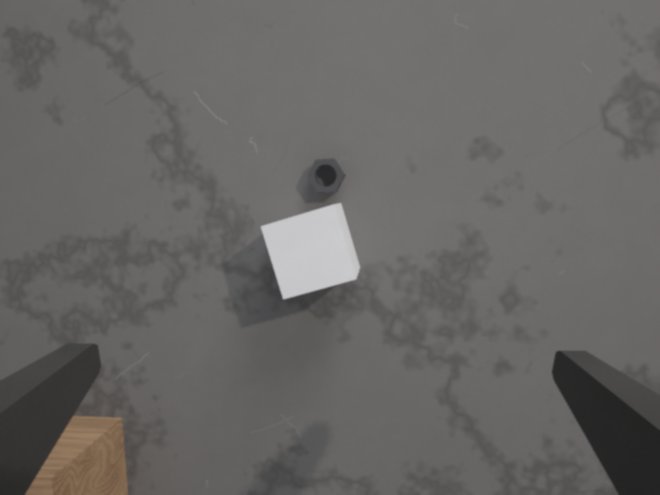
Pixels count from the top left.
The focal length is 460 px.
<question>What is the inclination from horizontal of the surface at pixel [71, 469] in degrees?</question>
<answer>90</answer>
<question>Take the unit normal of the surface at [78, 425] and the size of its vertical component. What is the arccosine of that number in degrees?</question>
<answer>90</answer>
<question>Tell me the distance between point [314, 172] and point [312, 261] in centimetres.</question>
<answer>3.8</answer>
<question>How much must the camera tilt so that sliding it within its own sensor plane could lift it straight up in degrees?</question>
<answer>81</answer>
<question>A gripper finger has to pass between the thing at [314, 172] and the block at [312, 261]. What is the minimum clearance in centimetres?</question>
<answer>0.5</answer>
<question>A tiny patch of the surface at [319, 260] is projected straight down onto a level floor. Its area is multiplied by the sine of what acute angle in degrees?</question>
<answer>90</answer>
